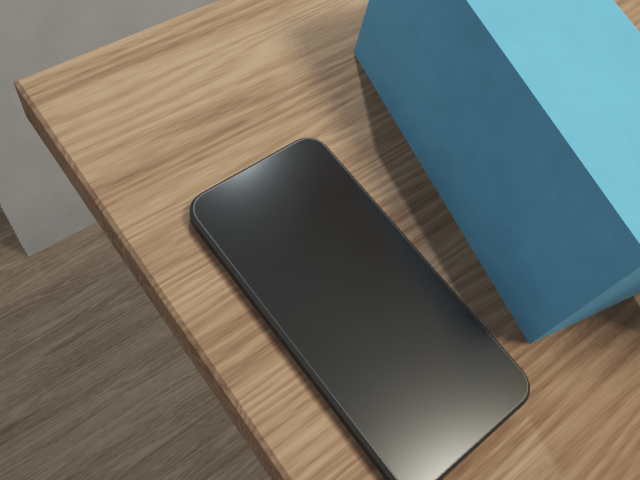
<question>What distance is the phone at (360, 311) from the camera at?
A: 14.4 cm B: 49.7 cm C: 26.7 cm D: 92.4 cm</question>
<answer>C</answer>
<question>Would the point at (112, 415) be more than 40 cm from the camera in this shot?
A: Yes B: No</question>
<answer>A</answer>
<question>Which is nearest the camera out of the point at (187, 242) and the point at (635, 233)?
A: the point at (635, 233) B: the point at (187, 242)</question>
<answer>A</answer>
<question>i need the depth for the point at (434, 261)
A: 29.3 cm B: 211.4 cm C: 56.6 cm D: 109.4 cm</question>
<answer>A</answer>
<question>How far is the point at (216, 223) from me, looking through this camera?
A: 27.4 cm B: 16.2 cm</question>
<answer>A</answer>
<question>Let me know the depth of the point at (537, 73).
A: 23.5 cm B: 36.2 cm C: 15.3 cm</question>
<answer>A</answer>
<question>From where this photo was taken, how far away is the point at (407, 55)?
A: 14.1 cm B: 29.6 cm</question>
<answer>B</answer>
